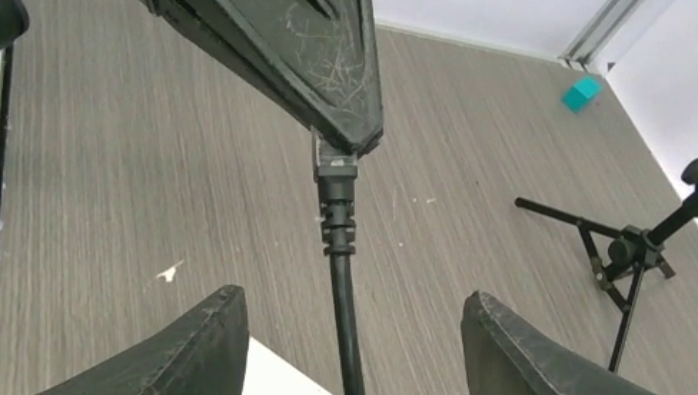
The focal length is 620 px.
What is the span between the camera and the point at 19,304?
35.7cm

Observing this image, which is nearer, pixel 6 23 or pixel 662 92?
pixel 6 23

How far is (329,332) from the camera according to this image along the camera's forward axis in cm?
42.5

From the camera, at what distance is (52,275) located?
375mm

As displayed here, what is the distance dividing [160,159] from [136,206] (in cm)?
4.9

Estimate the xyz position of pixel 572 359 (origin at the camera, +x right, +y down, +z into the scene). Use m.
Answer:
(0.036, 0.026, 0.096)

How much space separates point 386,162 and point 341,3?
1.278ft

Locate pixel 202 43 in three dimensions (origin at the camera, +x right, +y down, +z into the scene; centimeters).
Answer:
(-4.5, -4.7, 19.3)

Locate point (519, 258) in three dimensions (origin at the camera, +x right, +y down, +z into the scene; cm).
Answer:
(15.4, 5.5, 55.0)

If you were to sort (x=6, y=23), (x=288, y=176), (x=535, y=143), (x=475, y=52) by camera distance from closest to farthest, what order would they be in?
(x=6, y=23) < (x=288, y=176) < (x=535, y=143) < (x=475, y=52)

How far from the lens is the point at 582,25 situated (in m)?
0.877

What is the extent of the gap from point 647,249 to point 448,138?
0.213m

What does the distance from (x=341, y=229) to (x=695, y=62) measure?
0.752 m

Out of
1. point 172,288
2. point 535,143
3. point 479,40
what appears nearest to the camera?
point 172,288

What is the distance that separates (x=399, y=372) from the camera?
0.427m

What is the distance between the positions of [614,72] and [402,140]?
44.7 cm

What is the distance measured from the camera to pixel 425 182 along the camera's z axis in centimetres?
56.4

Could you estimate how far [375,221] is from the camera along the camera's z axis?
0.510 meters

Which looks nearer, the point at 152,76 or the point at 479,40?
the point at 152,76

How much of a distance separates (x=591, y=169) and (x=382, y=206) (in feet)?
0.984

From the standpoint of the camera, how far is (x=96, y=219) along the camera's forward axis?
0.412 meters

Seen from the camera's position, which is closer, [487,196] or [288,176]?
[288,176]

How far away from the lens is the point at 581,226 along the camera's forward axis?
1.842ft
